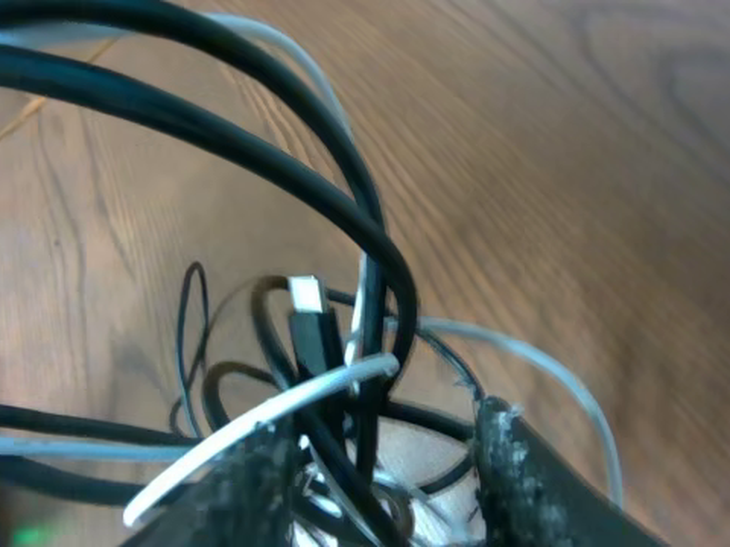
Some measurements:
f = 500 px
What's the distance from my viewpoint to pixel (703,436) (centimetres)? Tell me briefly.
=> Approximately 23.5 centimetres.
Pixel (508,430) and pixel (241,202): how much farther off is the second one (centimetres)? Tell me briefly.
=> 36.7 centimetres farther.
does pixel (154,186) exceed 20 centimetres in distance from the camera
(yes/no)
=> yes
